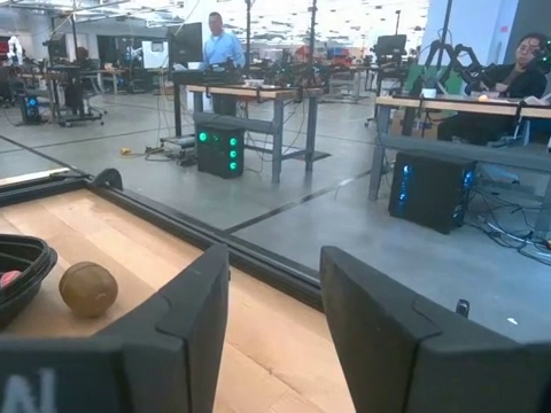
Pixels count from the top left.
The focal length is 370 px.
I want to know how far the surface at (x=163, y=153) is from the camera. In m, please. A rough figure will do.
4.09 m.
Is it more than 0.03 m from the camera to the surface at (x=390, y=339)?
Yes.
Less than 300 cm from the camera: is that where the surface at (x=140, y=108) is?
No.
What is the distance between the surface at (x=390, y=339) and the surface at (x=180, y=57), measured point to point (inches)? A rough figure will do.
~139 in
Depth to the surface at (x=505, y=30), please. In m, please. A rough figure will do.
Close to 3.90 m.
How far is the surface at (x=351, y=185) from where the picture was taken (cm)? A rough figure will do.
Estimated at 348 cm.
